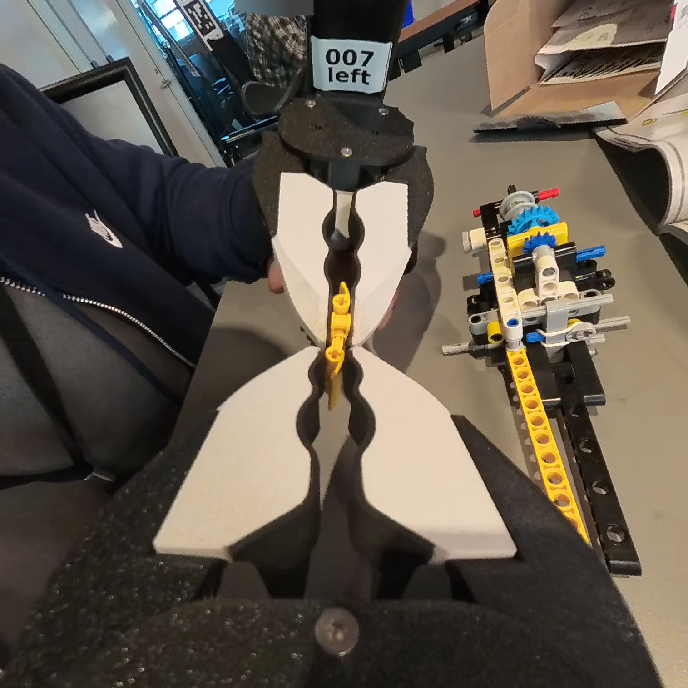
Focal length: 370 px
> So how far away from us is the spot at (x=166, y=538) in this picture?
Its depth is about 0.061 metres.
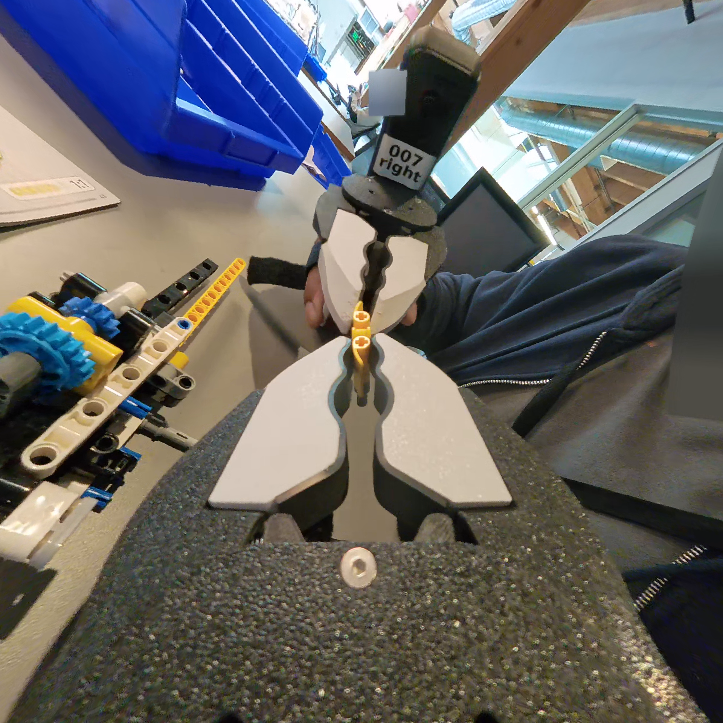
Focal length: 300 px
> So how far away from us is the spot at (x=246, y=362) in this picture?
Its depth is about 0.194 metres.
